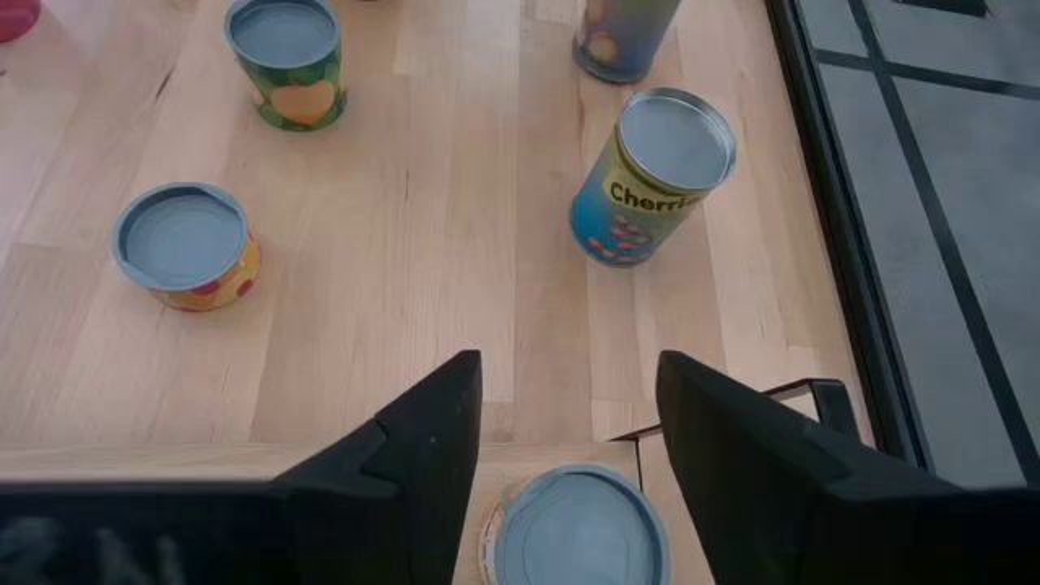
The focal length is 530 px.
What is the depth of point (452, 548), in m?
0.082
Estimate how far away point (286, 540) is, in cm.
3.5
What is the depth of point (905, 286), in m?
1.484
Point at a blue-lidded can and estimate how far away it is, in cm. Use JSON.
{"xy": [619, 38], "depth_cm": 40.4}
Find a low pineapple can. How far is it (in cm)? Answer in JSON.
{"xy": [186, 251], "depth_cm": 27.7}
